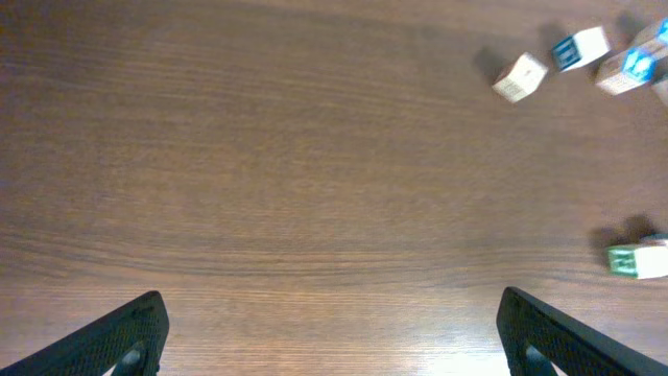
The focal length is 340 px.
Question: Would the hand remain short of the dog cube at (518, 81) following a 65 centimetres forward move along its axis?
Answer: Nope.

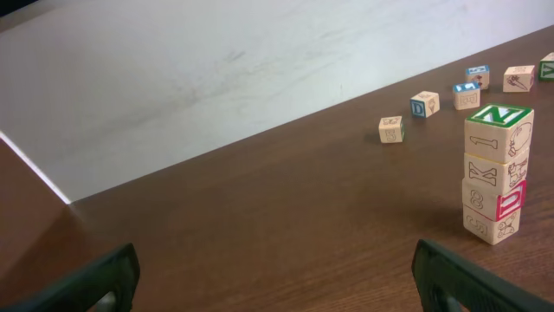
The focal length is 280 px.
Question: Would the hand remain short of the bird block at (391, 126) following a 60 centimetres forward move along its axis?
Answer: Nope.

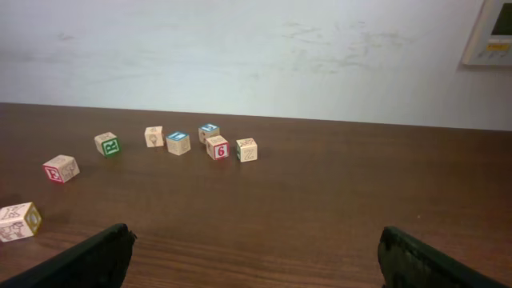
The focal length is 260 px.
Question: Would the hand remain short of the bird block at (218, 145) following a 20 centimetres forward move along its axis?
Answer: Yep.

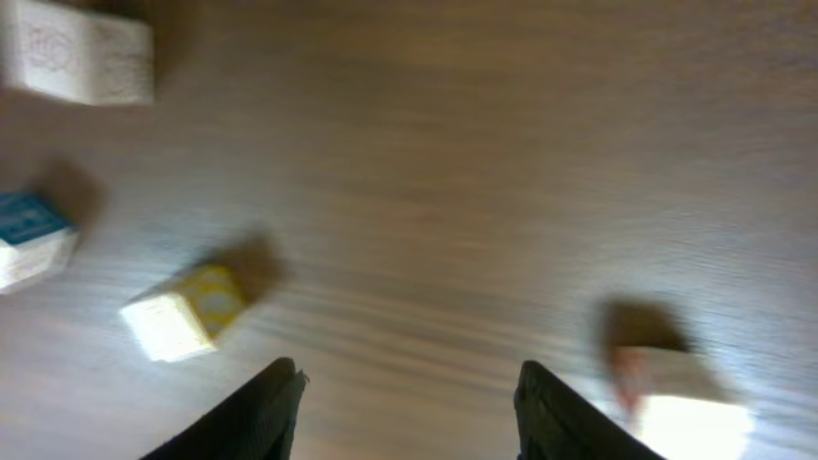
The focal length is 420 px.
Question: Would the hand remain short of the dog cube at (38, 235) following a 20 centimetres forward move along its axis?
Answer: Nope.

